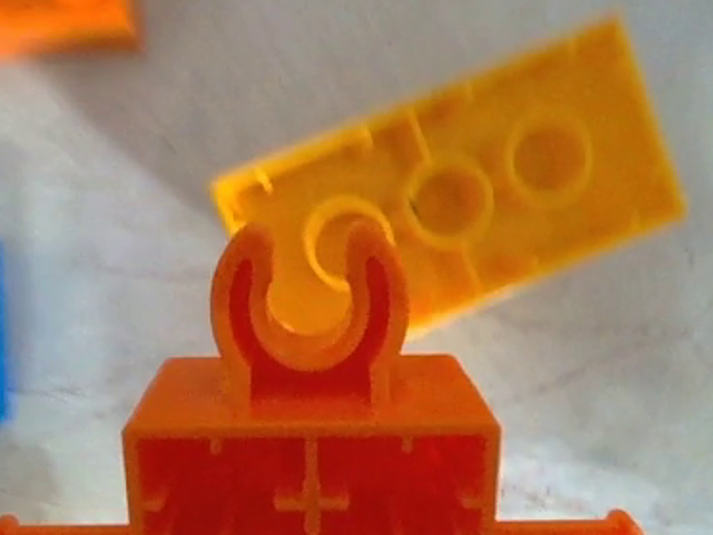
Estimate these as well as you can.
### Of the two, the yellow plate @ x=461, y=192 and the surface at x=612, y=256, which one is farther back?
the surface at x=612, y=256

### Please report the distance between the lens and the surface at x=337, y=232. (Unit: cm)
11.4 centimetres

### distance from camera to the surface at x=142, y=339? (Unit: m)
0.129 metres

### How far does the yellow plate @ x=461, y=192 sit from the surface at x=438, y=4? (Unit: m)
0.039 metres

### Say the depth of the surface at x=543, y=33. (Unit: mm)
136 millimetres

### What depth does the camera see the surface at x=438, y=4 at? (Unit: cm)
13.4 centimetres

